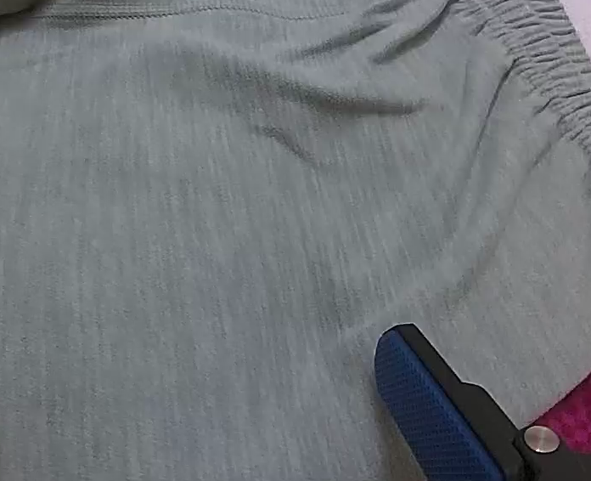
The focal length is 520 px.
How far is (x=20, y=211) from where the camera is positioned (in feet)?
0.471

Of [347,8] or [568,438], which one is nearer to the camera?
[568,438]

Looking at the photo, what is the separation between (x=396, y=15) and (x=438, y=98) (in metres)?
0.043

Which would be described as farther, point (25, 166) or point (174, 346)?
point (25, 166)

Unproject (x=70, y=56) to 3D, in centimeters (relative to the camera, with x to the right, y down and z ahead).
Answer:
(-8.2, -6.9, 17.3)

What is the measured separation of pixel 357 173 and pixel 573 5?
0.517ft

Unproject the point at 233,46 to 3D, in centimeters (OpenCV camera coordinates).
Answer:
(-2.0, -6.8, 17.4)

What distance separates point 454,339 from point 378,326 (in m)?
0.021

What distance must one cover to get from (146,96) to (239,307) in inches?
3.11

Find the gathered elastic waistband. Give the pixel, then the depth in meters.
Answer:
(559, 42), 0.183 meters

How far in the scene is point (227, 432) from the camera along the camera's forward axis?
0.402 ft

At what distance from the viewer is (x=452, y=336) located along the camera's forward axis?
135 millimetres

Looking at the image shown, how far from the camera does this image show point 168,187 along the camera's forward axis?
15.1cm

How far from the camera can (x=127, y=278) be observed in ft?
0.451

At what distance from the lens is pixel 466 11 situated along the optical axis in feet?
0.644

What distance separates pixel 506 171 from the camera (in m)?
0.159

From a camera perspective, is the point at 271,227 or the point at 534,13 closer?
the point at 271,227

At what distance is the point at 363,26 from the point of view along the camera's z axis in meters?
0.183
